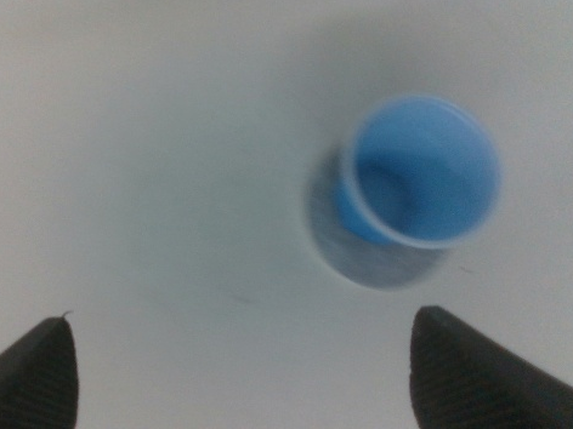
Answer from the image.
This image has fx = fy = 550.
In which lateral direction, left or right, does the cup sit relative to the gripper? right
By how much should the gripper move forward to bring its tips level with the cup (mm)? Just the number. 201
